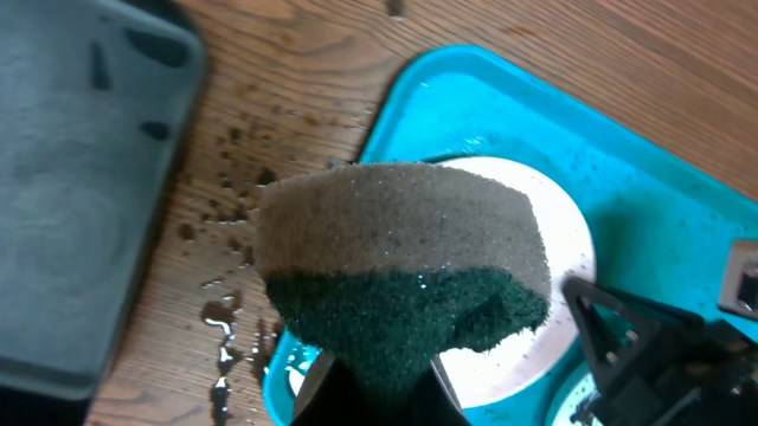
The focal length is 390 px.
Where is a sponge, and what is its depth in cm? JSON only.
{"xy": [400, 249], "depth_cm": 6.6}
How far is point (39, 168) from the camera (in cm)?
22.6
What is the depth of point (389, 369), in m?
0.07
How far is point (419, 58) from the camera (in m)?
0.24
